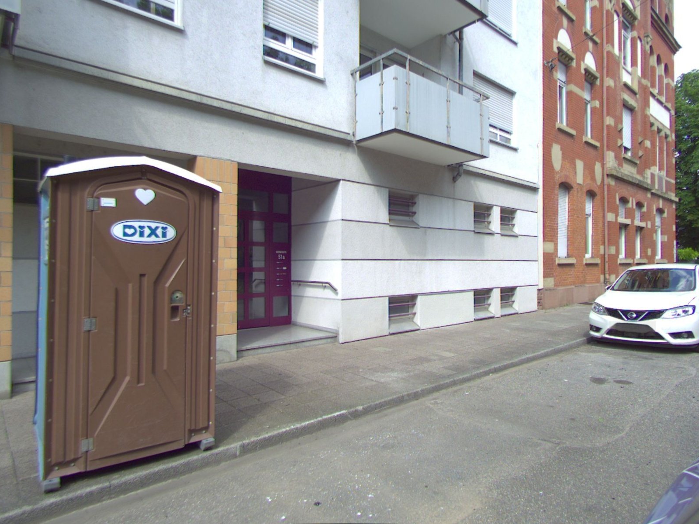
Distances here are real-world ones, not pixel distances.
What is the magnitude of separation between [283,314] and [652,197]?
18.6 m

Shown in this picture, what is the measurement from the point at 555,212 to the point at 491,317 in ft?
15.1

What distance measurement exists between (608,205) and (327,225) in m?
13.1

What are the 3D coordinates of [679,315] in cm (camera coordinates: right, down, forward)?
(548, 85, 722)

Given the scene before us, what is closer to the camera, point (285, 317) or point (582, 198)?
point (285, 317)

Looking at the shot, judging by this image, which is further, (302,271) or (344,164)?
(302,271)

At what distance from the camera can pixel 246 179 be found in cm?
814

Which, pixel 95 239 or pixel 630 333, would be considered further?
pixel 630 333

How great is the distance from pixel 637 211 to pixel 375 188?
15.2 meters

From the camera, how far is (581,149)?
1466 centimetres

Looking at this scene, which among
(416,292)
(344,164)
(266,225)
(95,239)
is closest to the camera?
(95,239)

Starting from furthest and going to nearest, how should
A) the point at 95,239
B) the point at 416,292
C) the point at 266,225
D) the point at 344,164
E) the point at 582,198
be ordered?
the point at 582,198
the point at 416,292
the point at 266,225
the point at 344,164
the point at 95,239

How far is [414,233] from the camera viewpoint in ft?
29.5

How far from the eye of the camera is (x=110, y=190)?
9.82 feet

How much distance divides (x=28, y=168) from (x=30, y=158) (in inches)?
7.1

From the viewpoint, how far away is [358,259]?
26.0ft

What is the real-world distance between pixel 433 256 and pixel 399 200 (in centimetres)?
143

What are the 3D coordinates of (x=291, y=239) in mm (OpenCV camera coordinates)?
(-1186, -441, 8799)

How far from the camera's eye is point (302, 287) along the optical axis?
8.57 meters

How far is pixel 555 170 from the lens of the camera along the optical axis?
1330cm

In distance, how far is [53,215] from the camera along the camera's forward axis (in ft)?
9.17

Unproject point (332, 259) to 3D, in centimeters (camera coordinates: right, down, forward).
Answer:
(-31, -5, 787)

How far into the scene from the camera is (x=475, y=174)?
34.3 ft
